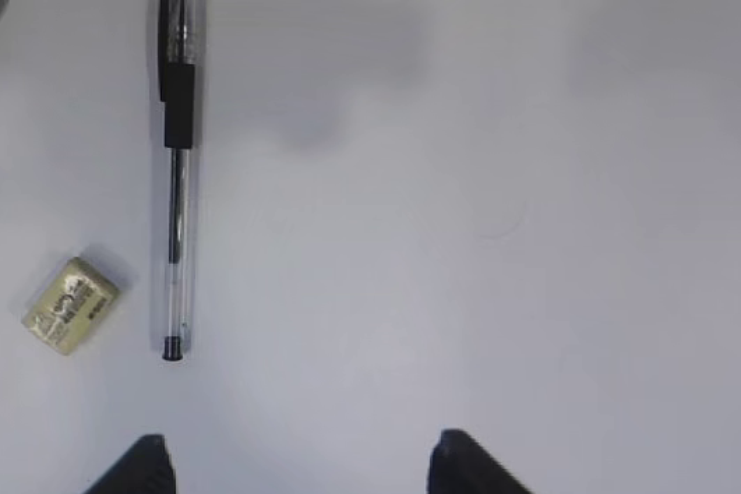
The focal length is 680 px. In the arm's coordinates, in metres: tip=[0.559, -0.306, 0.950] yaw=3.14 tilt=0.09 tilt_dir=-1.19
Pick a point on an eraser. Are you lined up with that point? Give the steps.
Eraser: at (70, 303)
Spot straight below the gripper: (303, 240)
Gap right in the picture ≈ -0.089 m
Gap up in the picture ≈ -0.021 m
Picture right, in the arm's axes = (cos(yaw), sin(yaw)) = (cos(3.14), sin(3.14)) = (-1.000, 0.002)
Picture up, in the arm's axes = (-sin(yaw), cos(yaw)) = (-0.002, -1.000)
Move = gap right · picture right + gap up · picture up = -0.089 · (-1.000, 0.002) + (-0.021) · (-0.002, -1.000) = (0.089, 0.021) m
Goal = tip + move = (0.559, -0.306) + (0.089, 0.021) = (0.648, -0.285) m
Distance to move = √(0.089² + 0.021²) = 0.091 m
Lined up (within 0.02 m)? 0.091 ≥ 0.02, so no
